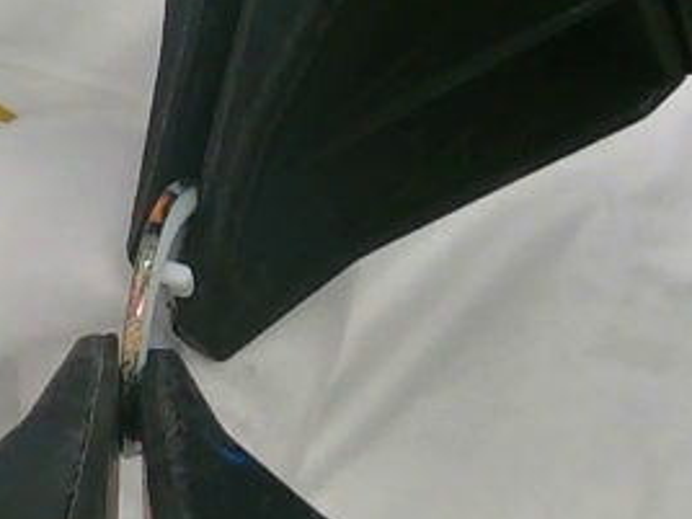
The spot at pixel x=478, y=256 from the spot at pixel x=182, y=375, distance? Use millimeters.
252

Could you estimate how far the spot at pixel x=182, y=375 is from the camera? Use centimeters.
12.7

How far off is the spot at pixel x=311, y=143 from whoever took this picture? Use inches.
5.7

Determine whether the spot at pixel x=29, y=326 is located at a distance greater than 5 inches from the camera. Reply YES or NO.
YES.

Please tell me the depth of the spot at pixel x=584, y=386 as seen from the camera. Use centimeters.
37.6

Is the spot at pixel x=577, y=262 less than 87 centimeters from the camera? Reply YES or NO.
YES.

